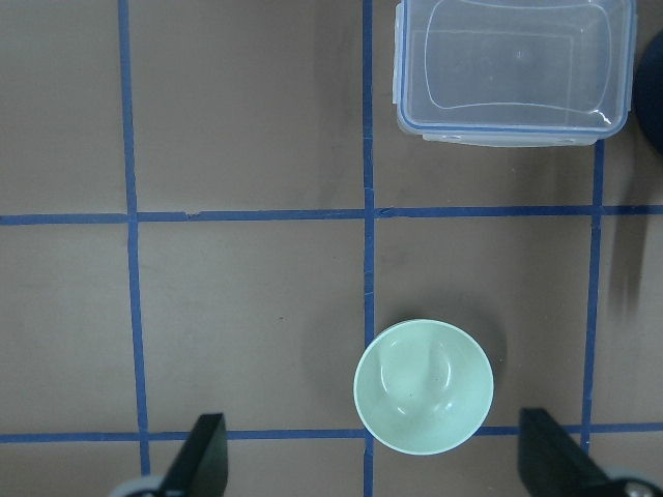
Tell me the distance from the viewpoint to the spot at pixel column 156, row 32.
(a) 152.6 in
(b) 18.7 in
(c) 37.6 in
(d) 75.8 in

b

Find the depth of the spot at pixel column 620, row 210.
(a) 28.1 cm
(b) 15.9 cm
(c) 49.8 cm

c

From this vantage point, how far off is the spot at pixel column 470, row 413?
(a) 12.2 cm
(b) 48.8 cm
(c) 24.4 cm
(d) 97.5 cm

b

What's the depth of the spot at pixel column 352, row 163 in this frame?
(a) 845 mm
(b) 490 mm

b

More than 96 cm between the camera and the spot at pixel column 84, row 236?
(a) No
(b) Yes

a

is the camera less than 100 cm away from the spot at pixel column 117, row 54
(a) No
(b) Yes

b

